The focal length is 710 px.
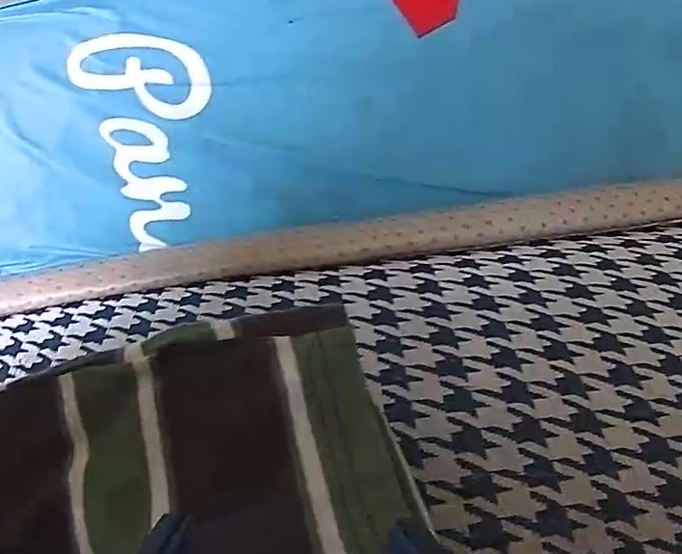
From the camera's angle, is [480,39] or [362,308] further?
[480,39]

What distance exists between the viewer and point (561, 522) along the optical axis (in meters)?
0.24

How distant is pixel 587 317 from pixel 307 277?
0.15m

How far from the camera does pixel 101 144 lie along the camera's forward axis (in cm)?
40.5

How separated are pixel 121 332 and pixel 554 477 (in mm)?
226

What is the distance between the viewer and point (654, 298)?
33.8 cm

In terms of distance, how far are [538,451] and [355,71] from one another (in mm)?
244

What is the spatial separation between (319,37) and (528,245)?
0.17 m

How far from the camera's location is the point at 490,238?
40.3 centimetres

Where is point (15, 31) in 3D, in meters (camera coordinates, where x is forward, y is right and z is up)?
(0.393, -0.195, 0.157)

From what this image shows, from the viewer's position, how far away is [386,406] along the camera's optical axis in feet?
0.96

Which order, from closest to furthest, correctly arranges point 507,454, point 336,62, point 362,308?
point 507,454, point 362,308, point 336,62

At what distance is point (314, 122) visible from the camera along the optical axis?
41.2 cm

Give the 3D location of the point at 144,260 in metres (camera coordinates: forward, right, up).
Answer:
(0.404, -0.112, 0.011)

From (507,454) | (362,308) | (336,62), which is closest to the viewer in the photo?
(507,454)

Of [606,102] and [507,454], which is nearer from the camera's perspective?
[507,454]

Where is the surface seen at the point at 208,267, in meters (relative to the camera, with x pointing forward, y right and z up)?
(0.398, -0.074, 0.006)

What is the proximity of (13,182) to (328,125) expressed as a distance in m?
0.19

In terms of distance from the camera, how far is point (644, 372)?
294 mm

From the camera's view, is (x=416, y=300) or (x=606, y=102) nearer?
(x=416, y=300)

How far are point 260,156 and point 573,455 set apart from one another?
0.25m

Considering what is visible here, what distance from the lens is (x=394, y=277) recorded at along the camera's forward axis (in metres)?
0.38

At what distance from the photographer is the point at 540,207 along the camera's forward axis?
1.348 ft
